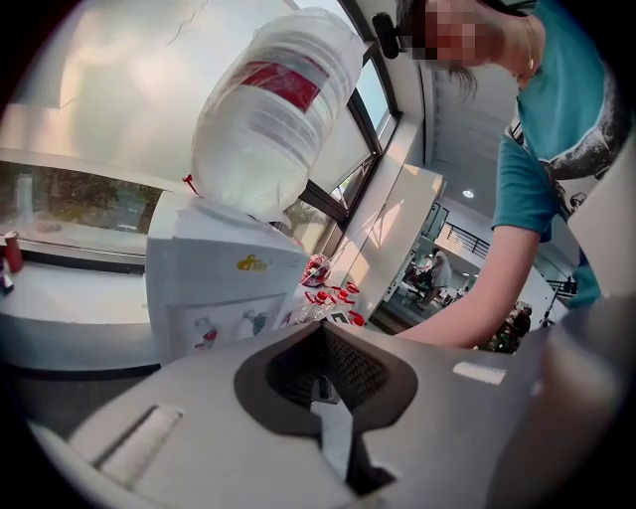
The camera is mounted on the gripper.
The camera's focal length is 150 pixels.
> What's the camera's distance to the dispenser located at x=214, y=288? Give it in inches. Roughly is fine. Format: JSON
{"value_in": 8}
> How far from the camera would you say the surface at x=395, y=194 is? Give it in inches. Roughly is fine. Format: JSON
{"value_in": 52}
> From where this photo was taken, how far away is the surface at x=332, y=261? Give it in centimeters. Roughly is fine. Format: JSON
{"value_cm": 161}
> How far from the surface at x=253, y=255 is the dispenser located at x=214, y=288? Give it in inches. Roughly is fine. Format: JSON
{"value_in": 3}
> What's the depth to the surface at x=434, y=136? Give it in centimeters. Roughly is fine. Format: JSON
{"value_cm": 155}
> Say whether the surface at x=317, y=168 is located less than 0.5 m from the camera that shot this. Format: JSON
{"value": false}
